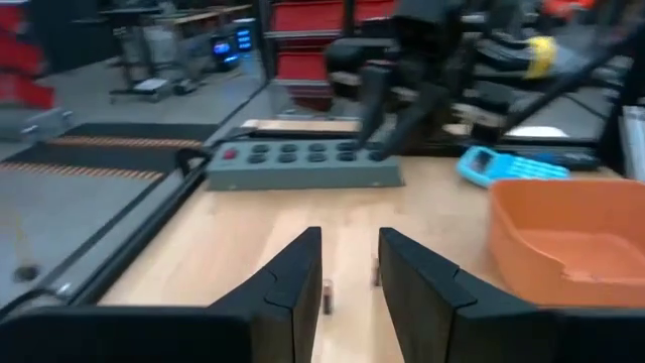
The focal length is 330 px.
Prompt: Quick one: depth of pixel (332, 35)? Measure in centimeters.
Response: 223

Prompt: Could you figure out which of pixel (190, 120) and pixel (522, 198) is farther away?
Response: pixel (190, 120)

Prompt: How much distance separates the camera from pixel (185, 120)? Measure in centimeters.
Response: 329

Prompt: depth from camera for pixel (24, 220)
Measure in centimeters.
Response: 190

